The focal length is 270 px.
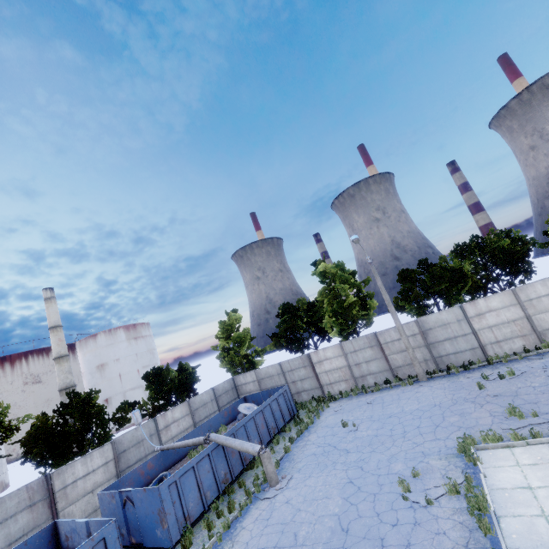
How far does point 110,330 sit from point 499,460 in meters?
55.4

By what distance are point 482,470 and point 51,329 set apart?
53.1 m

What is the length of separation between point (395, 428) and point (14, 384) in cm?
8482

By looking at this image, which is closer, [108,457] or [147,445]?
[108,457]

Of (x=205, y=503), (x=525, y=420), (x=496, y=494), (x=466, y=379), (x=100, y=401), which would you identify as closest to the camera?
(x=496, y=494)

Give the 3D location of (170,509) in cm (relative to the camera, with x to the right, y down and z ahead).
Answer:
(-408, 921, 1073)

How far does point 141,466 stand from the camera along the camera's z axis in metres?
14.4

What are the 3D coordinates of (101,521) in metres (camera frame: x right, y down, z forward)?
(-6.08, 8.67, 9.65)

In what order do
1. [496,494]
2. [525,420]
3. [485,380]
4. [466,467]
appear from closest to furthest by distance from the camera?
1. [496,494]
2. [466,467]
3. [525,420]
4. [485,380]

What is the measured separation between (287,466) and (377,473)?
488 cm

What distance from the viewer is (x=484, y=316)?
17500mm

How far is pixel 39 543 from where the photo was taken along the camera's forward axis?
10.6 metres

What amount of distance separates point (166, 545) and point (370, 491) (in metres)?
7.91

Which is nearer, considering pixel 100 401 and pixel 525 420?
pixel 525 420

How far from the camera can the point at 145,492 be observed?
11.0 metres

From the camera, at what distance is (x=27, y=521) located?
1236 cm

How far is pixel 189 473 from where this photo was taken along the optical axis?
11969mm

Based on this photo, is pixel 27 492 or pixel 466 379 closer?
pixel 27 492

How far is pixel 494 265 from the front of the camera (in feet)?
72.0

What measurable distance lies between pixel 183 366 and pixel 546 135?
347 ft

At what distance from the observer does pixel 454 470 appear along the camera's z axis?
9.11m

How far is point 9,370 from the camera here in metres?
63.9

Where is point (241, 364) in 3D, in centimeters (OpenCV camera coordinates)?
(-345, 944, 2864)
